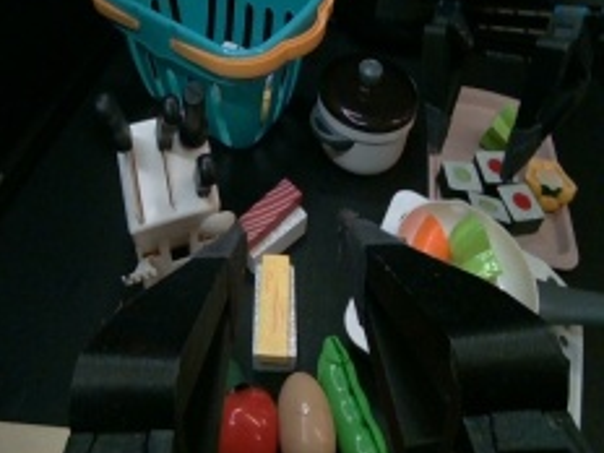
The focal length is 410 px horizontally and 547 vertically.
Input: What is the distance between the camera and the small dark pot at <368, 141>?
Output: 46.9 centimetres
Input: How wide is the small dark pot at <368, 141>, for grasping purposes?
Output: 10.9 centimetres
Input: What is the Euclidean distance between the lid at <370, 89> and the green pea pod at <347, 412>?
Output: 27.8 centimetres
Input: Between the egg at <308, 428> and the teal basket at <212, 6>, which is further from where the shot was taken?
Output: the teal basket
